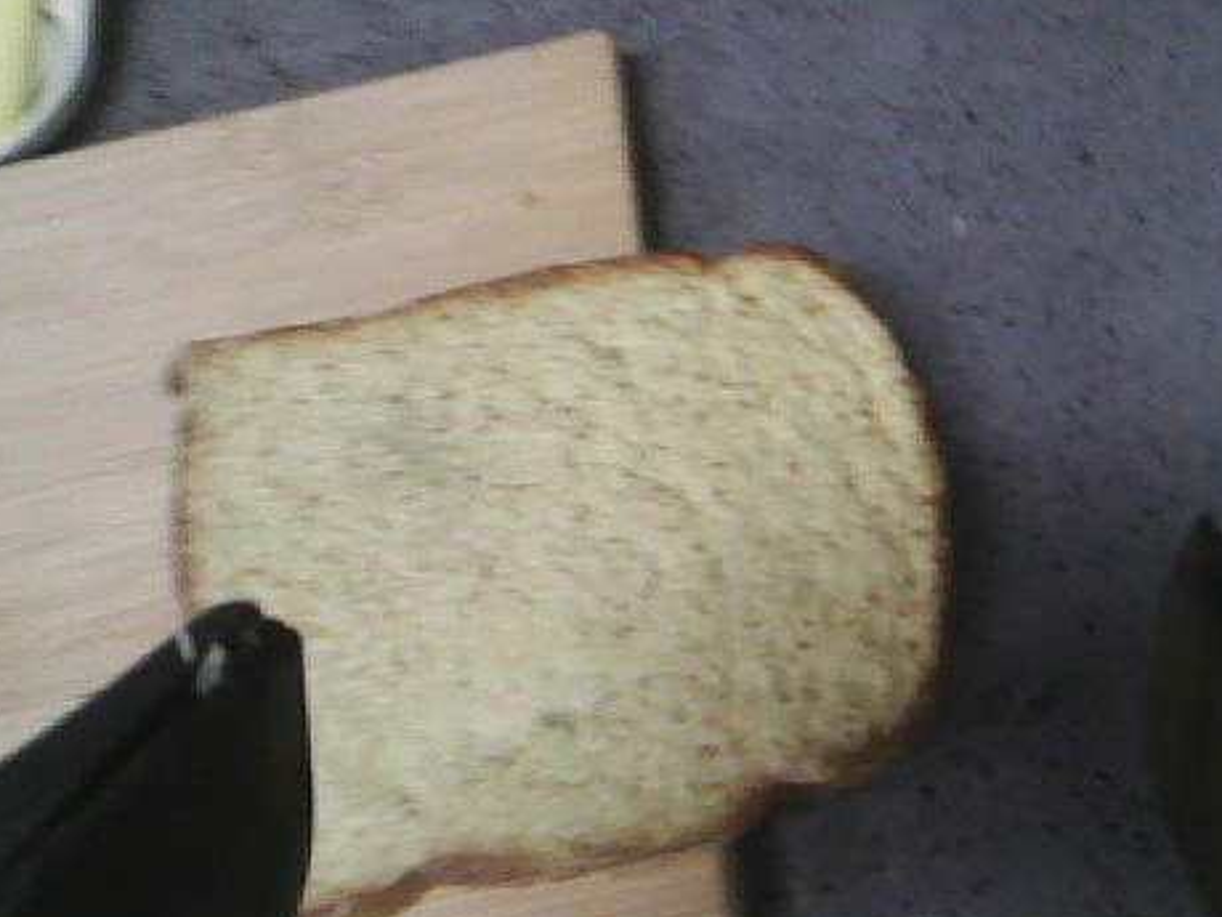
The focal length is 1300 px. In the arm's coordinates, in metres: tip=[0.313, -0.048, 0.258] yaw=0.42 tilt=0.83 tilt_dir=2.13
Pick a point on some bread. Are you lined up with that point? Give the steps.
Bread: pixel (553, 556)
Spot straight below the gripper: (850, 846)
Error right in the image ≈ -0.052 m
Error up in the image ≈ 0.051 m
Image right, in the arm's axes = (cos(yaw), sin(yaw)) = (cos(0.42), sin(0.42)) = (0.913, 0.408)
Image up, in the arm's axes = (-sin(yaw), cos(yaw)) = (-0.408, 0.913)
Move = error right × image right + error up × image up = -0.052 × (0.913, 0.408) + 0.051 × (-0.408, 0.913) = (-0.068, 0.025) m
Target = tip + move = (0.313, -0.048) + (-0.068, 0.025) = (0.245, -0.023) m
Length of the move = √((-0.068)² + 0.025²) = 0.072 m
Lined up (within 0.02 m)? 0.072 ≥ 0.02, so no
